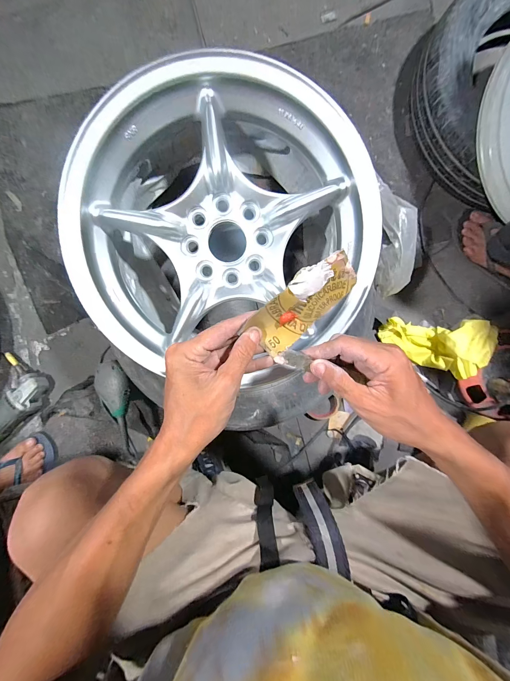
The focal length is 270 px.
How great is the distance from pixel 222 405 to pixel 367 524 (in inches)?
12.53

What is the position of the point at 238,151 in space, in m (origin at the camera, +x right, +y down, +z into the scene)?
(-0.029, -0.330, 0.474)

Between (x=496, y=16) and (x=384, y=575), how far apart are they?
1.062 meters

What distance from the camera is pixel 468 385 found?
2.012ft

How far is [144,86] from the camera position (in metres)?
0.323

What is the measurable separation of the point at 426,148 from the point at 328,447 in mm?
757

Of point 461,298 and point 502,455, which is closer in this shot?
point 502,455

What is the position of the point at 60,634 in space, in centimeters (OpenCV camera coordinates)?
(-15.3, 23.0, 21.3)

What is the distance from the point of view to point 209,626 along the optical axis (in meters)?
0.250

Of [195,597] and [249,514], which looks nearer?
[195,597]

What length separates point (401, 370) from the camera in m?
0.246

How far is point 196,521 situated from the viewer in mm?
367

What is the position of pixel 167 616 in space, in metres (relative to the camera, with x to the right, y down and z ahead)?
(-0.095, 0.299, 0.295)

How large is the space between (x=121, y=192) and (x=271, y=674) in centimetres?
53.5

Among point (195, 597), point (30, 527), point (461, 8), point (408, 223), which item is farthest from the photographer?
point (461, 8)

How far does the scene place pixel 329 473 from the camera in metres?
0.497

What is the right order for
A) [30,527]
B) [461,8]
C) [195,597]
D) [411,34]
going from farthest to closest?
[411,34] > [461,8] > [195,597] > [30,527]

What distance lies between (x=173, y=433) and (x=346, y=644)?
20.5 cm

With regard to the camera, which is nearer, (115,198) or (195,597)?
(195,597)

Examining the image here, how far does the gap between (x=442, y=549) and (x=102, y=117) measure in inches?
26.01

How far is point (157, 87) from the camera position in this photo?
33.0 cm

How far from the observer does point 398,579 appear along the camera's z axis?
1.083 ft

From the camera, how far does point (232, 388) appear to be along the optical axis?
0.766 feet
